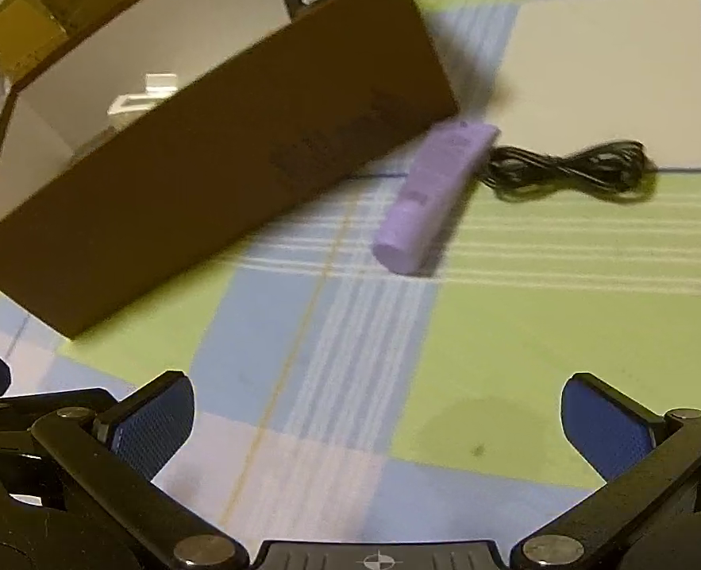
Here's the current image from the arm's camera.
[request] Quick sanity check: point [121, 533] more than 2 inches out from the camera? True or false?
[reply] true
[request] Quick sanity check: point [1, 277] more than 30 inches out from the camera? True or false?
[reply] false
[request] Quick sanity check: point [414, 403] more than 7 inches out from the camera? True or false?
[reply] true
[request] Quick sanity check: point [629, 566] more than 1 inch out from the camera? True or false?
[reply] true
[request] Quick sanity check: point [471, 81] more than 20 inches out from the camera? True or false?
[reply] false
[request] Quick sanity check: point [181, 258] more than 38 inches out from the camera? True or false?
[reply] false
